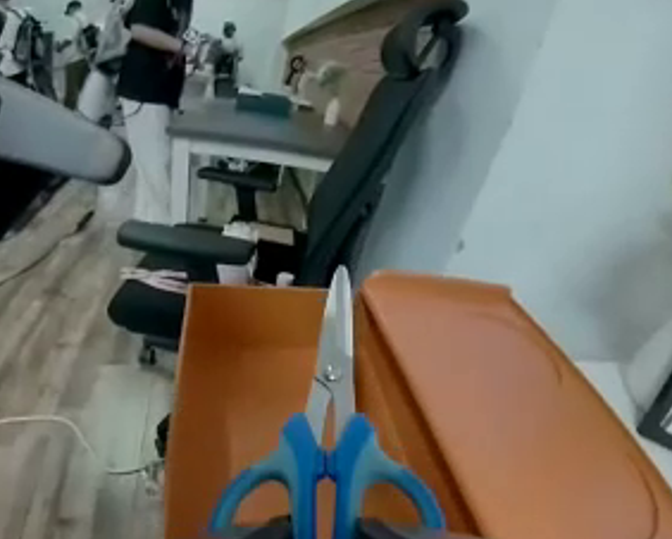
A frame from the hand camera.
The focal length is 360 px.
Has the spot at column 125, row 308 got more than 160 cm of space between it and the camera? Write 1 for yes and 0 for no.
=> 0
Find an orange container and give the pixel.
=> column 506, row 416
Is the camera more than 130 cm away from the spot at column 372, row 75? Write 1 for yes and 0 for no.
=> 1
